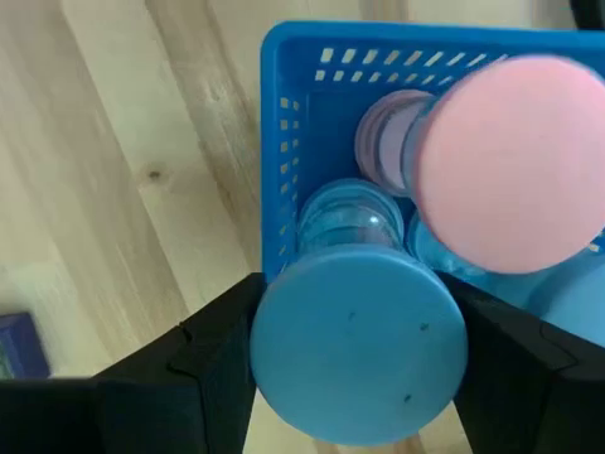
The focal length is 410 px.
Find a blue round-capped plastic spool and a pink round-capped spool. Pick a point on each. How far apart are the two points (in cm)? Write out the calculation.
Blue round-capped plastic spool: pixel (358, 341), depth ≈ 8.0 cm
Pink round-capped spool: pixel (519, 164), depth ≈ 8.1 cm
Offset across the image ≈ 4.7 cm
Depth offset = 8.1 - 8.0 = 0.1 cm
Straight-line distance = √(offset across the image² + depth offset²) = √(4.7² + 0.1²) = 4.7 cm
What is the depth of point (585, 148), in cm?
8.0
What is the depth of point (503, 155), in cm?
8.0
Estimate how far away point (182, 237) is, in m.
0.184
